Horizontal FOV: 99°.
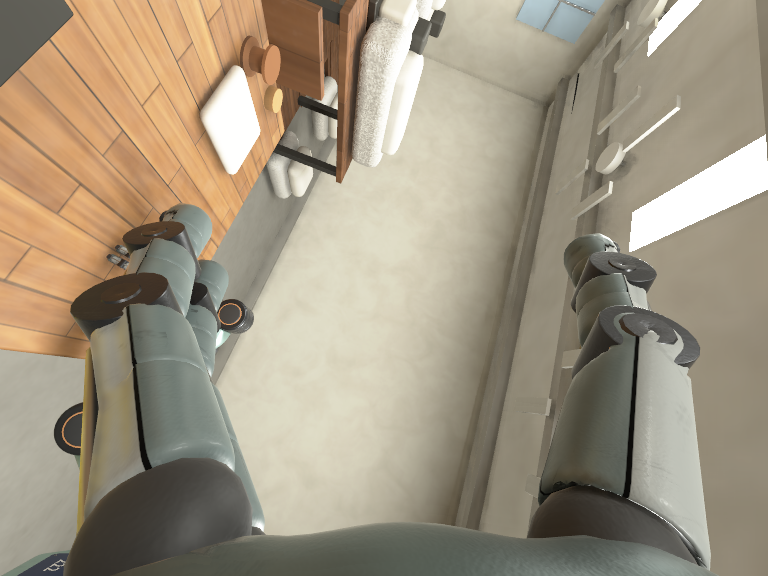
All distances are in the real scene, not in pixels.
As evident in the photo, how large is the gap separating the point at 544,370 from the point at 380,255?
226.9 cm

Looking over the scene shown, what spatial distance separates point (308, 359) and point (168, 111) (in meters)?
3.284

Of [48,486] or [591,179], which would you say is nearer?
[48,486]

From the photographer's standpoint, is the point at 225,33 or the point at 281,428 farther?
the point at 281,428

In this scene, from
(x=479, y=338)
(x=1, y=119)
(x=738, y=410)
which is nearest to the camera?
(x=1, y=119)

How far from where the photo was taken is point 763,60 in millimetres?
1821

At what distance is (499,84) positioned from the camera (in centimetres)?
535.6

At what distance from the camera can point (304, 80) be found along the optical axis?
1.530 m

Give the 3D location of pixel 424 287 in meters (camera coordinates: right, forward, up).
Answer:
(0.515, 4.171, 0.006)

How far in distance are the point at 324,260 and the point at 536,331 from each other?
2520 mm

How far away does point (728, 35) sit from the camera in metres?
2.288

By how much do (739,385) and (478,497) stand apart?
2330 millimetres

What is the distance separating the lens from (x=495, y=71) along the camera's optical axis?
204.41 inches

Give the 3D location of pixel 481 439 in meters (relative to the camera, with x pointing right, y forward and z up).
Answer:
(0.983, 3.311, -1.528)

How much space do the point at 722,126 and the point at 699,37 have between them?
1.115m

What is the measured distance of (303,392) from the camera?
11.795ft

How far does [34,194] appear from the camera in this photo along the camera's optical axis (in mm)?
478

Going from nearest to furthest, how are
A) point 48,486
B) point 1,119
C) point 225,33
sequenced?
point 1,119, point 225,33, point 48,486

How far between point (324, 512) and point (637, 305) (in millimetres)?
3978

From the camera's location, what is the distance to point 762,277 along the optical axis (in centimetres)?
155.0

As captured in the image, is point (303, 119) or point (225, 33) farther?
point (303, 119)

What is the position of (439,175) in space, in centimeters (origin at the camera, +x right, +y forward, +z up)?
(79.6, 470.8, 161.4)

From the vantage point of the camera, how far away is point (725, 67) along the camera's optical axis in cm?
221.2
